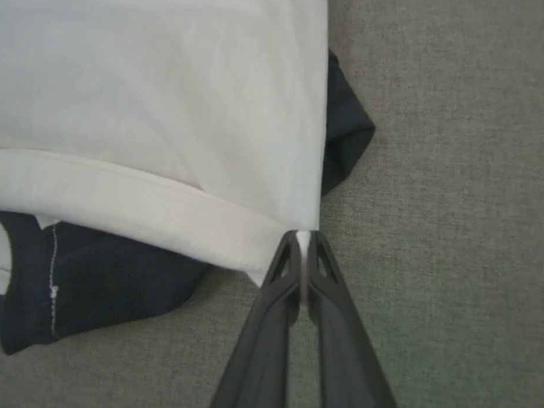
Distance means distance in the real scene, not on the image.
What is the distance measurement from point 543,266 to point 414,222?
57 millimetres

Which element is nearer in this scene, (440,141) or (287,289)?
(287,289)

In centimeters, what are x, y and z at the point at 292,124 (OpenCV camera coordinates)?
(0.9, -3.6, 13.2)

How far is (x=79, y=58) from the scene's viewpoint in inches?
6.76

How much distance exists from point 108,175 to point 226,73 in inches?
2.93

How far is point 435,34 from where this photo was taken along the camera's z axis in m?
0.152

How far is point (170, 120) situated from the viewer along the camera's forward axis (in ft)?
0.484

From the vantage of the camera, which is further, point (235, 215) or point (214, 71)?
point (214, 71)

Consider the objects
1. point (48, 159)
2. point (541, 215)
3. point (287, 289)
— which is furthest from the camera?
point (48, 159)

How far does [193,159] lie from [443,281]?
124 millimetres

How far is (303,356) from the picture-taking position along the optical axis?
11.7 cm

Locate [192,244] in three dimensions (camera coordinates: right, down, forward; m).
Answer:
(-0.031, 0.016, 0.116)

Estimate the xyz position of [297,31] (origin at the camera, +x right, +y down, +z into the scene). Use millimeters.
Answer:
(13, -87, 149)

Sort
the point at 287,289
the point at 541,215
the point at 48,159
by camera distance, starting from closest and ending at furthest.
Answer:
1. the point at 287,289
2. the point at 541,215
3. the point at 48,159

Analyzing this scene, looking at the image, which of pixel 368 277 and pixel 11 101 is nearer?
pixel 368 277

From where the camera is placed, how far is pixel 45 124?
0.162 m

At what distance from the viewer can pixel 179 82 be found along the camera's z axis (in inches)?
6.12

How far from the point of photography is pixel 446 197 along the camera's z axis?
0.399 ft

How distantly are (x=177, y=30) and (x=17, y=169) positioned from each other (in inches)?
4.17

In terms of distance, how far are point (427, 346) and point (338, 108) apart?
11.0 cm

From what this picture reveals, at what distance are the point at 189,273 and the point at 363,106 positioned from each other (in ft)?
0.372

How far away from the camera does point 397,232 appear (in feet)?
0.400

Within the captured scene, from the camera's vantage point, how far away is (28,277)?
0.129 m
